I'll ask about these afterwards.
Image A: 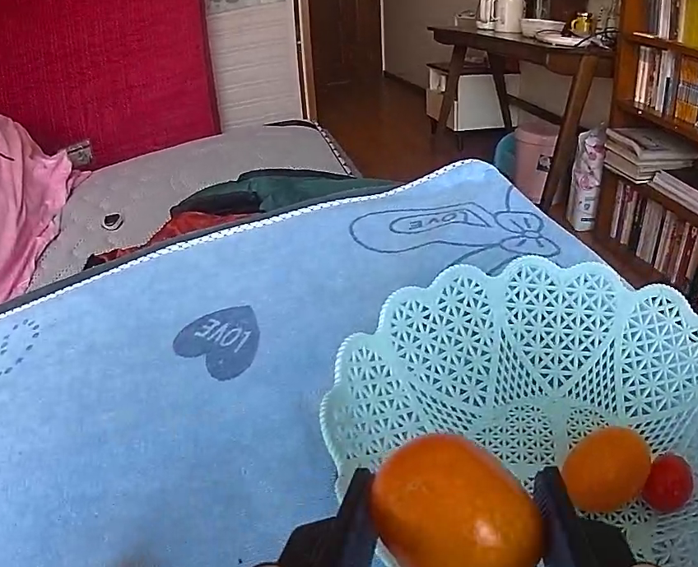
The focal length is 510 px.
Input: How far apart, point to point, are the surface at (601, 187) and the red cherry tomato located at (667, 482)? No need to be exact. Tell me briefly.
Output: About 179cm, straight-line.
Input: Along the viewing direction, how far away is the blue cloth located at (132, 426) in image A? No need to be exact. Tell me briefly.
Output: It's roughly 28cm from the lens.
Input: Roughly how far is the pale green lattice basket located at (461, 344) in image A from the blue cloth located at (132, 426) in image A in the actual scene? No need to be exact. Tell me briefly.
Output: It's about 20cm.
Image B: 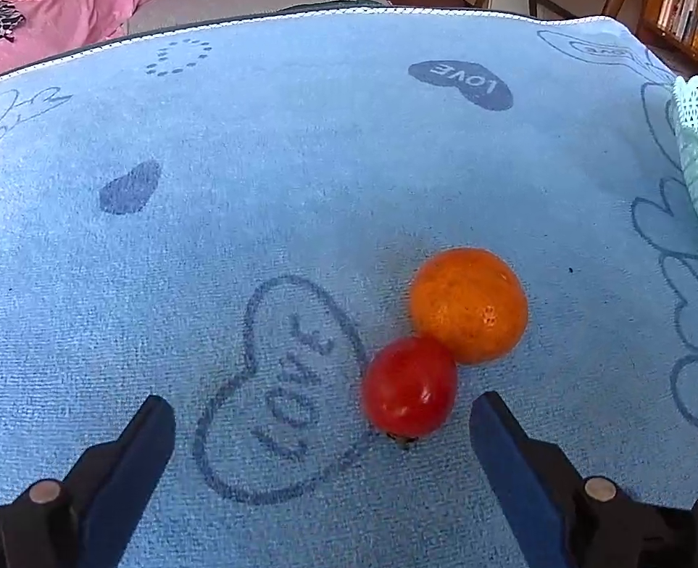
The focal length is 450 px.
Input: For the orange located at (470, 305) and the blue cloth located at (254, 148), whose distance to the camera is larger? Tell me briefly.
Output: The blue cloth sits farther back.
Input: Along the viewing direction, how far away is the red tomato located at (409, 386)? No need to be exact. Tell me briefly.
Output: That's 12cm.
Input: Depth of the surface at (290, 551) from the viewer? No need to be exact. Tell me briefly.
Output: The surface at (290, 551) sits about 11cm away.
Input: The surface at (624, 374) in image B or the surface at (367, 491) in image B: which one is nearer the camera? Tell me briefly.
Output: I'd say the surface at (367, 491) in image B.
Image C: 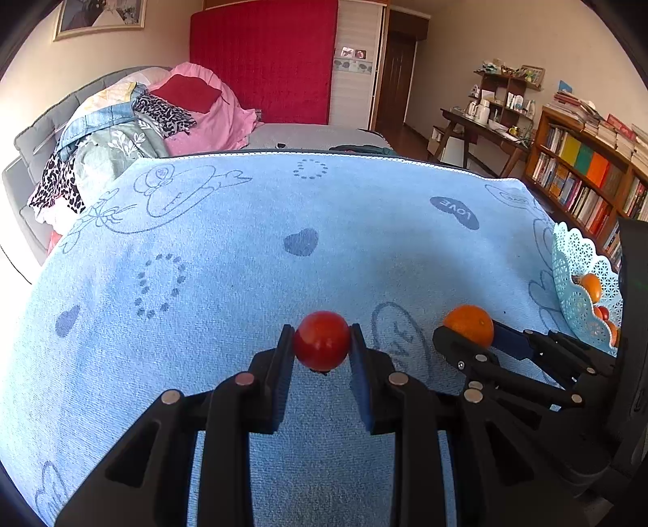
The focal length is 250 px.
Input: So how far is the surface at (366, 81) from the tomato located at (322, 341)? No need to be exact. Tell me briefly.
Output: Around 339cm.
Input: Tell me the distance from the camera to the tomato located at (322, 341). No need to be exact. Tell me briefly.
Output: It's about 11cm away.
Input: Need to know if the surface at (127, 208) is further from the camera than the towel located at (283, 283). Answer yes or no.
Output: Yes
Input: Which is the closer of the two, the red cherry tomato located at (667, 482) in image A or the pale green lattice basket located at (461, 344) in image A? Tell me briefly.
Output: The red cherry tomato, by the look of it.
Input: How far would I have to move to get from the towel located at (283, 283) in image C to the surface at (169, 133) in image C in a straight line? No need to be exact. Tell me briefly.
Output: They're about 102cm apart.
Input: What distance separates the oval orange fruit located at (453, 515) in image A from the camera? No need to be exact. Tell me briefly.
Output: Looks like 9cm.
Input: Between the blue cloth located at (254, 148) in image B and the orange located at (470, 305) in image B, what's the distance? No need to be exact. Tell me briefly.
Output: Straight line: 14cm.
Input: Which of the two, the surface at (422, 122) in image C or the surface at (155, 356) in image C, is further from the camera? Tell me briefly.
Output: The surface at (422, 122) in image C, I'd say.
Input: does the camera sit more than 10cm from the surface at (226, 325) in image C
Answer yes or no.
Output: Yes
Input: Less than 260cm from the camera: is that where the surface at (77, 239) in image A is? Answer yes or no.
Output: Yes
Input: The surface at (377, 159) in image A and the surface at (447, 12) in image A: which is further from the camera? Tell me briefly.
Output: The surface at (447, 12) in image A is farther.
